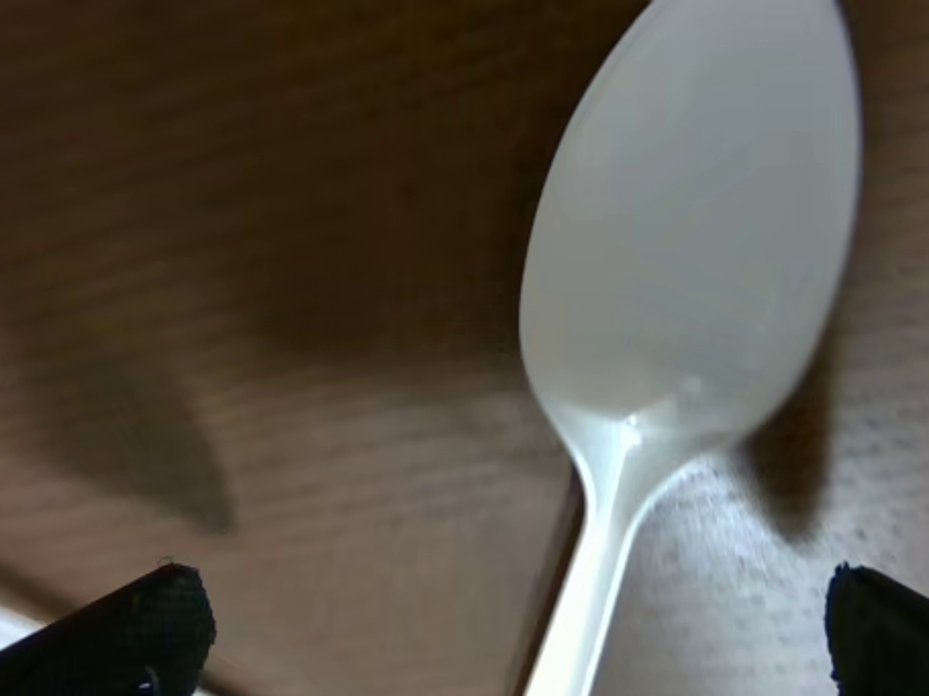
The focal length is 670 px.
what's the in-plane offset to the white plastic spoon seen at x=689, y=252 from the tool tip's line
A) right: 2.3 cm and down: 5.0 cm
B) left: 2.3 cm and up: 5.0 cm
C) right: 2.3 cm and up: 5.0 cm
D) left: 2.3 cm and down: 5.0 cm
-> C) right: 2.3 cm and up: 5.0 cm
